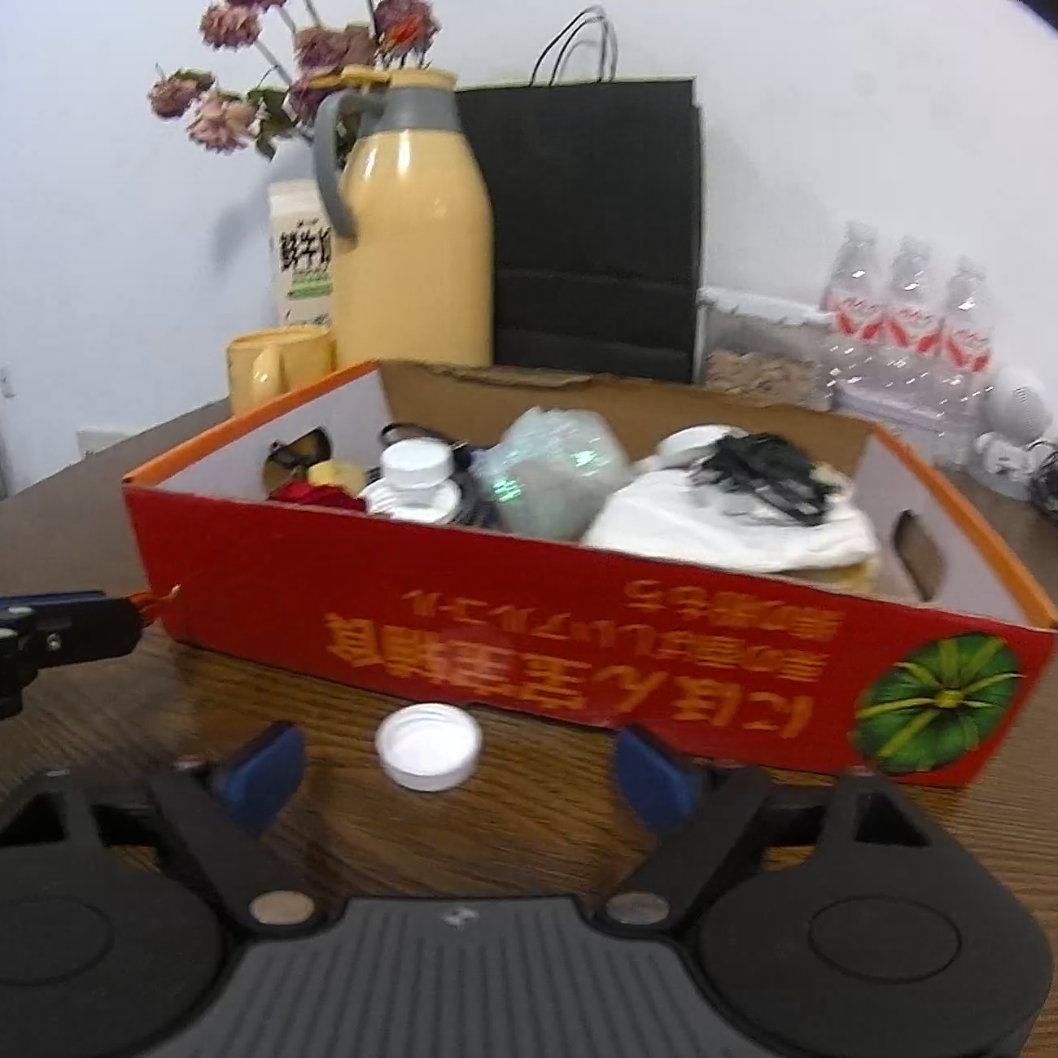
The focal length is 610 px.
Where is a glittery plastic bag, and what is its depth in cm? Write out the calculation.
Position in the image: (553, 468)
Edges: (502, 521), (607, 424)
Apparent span = sqrt((607 - 502)^2 + (521 - 424)^2) = 143 px
Actual span ≈ 5.9 cm
Distance = focal length * actual span / apparent span = 610 * 5.9 / 143 = 25.2 cm
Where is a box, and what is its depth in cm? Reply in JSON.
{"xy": [911, 681], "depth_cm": 13.8}
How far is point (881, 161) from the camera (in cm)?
37.7
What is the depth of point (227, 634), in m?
0.215
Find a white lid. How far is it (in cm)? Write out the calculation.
Position in the image: (427, 747)
Edges: (376, 747), (480, 747)
Apparent span = 480 - 376 = 104 px
Actual span ≈ 3.1 cm
Distance = focal length * actual span / apparent span = 610 * 3.1 / 104 = 18.2 cm
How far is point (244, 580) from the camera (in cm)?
19.5
